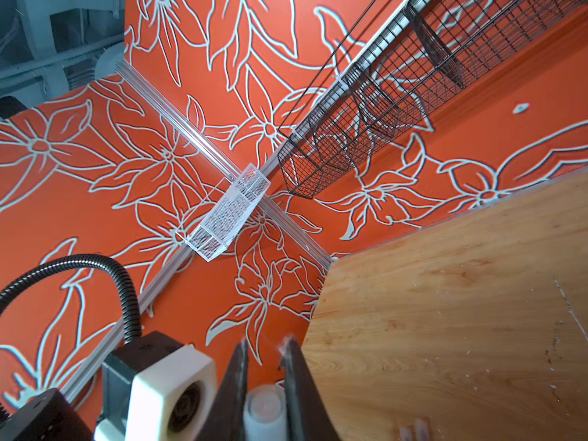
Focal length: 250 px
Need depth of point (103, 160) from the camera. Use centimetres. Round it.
I'd say 61 centimetres.

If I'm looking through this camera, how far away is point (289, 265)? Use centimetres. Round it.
Maybe 86 centimetres.

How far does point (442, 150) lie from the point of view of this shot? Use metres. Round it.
It's 0.57 metres away.

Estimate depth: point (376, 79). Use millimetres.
Approximately 511 millimetres.

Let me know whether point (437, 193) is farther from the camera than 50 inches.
no

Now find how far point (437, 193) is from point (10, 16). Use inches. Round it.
118 inches or so.

